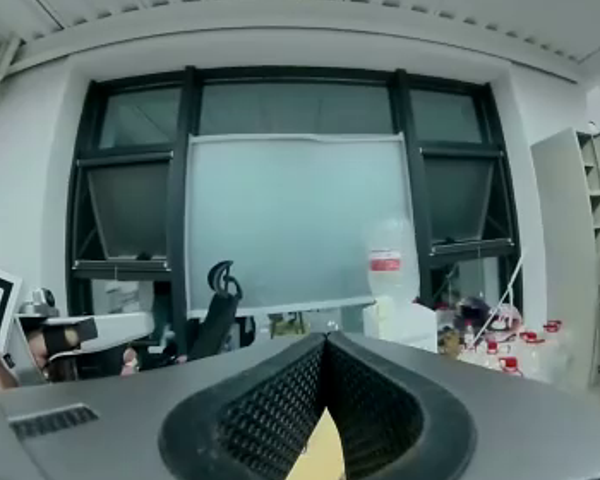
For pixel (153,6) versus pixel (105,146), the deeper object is pixel (105,146).
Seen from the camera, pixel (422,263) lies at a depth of 6 feet.
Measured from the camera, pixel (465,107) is 6 feet away.
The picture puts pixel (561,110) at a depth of 5 feet.
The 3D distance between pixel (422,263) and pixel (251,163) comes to 5 feet.
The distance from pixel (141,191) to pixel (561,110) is 12 feet.
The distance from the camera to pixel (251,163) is 6 feet.
